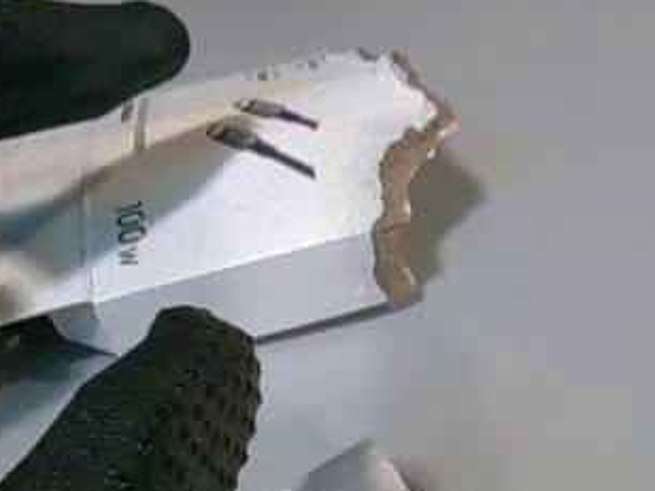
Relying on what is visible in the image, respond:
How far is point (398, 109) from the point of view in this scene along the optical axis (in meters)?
0.23

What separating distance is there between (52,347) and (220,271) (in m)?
0.05

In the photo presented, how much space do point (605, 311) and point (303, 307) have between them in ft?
0.23

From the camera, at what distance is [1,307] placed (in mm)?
199

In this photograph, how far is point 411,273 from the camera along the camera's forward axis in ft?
0.73

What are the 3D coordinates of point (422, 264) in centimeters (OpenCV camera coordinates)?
(2.5, 0.5, 22.5)

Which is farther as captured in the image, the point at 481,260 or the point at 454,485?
the point at 481,260

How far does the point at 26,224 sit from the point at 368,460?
0.12 meters

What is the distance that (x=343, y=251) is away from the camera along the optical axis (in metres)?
0.20

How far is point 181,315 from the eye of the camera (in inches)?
3.96

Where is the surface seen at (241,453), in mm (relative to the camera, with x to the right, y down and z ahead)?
(-10, 24, 100)

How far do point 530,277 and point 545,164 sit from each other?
0.05 metres

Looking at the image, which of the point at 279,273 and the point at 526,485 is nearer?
the point at 526,485

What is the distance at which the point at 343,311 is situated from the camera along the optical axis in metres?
0.21

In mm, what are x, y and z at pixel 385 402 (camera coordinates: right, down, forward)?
(13, 34, 186)

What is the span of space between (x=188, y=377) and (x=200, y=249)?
0.12 metres

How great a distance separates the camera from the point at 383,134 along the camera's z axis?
22.4 cm

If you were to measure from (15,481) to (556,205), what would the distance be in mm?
185

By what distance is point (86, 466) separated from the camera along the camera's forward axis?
6.9cm

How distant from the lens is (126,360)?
3.49 inches
